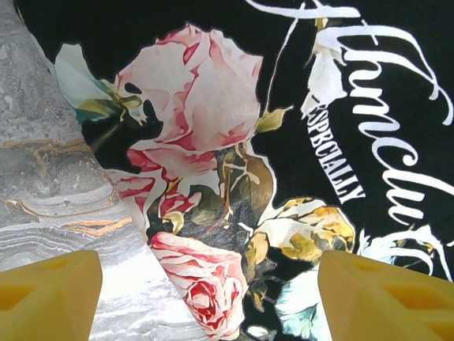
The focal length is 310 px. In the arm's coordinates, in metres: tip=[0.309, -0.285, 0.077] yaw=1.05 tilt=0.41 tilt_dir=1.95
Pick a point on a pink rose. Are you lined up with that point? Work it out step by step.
Pink rose: at (207, 277)
Where the gripper would land: (189, 232)
Offset right in the picture ≈ 0.008 m
Offset up in the picture ≈ -0.022 m
Picture right, in the arm's axes = (cos(yaw), sin(yaw)) = (cos(1.05), sin(1.05)) = (0.498, 0.867)
Picture up, in the arm's axes = (-sin(yaw), cos(yaw)) = (-0.867, 0.498)
Move = offset right · picture right + offset up · picture up = 0.008 · (0.498, 0.867) + (-0.022) · (-0.867, 0.498) = (0.023, -0.004) m
Target = tip + move = (0.309, -0.285) + (0.023, -0.004) = (0.332, -0.289) m
Distance to move = √(0.023² + (-0.004)²) = 0.023 m
Lined up (within 0.02 m)? 0.023 ≥ 0.02, so no
